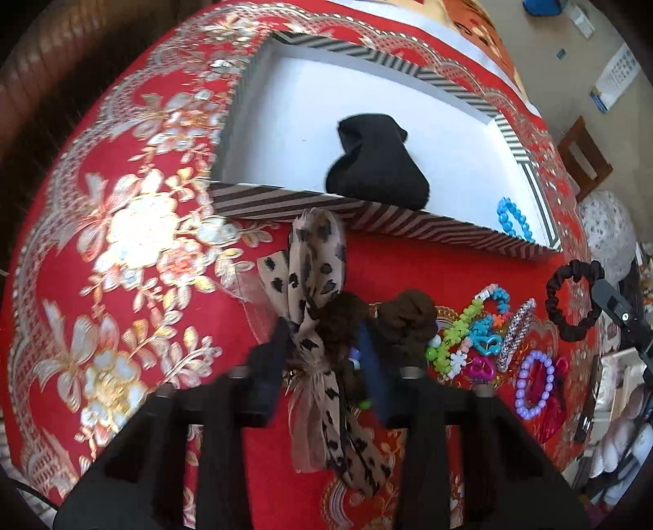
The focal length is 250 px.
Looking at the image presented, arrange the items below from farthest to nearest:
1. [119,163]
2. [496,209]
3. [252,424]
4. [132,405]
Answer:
[496,209] > [119,163] > [132,405] > [252,424]

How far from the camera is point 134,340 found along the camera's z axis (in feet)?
0.36

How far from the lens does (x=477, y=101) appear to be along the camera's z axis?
24.3 cm

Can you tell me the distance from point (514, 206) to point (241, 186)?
26.9 centimetres

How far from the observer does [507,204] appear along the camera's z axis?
0.21 metres

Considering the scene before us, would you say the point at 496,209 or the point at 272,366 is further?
the point at 496,209

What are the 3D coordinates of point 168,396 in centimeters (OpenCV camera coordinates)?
(-5.1, 4.3, 6.4)

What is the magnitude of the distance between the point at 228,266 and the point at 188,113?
145mm

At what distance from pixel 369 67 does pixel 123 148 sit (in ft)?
0.89

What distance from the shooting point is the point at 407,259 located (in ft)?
0.54

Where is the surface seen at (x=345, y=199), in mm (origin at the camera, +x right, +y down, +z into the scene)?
(11, -33, 120)

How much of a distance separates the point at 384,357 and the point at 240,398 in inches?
2.09

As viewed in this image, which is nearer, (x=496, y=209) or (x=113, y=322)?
(x=113, y=322)

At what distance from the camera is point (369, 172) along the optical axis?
0.11 m

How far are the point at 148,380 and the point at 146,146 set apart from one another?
0.17 metres

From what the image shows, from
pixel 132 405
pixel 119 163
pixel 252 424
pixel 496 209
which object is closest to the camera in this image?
pixel 252 424

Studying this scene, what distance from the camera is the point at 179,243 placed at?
0.13 meters

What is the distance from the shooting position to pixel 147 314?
0.381 ft

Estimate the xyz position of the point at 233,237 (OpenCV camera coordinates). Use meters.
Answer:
(-0.053, -0.018, 0.141)

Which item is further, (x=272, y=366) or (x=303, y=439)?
(x=303, y=439)

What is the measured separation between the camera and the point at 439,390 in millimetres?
70

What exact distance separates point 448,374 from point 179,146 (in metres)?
0.25

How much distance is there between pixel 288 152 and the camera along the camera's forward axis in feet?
0.54
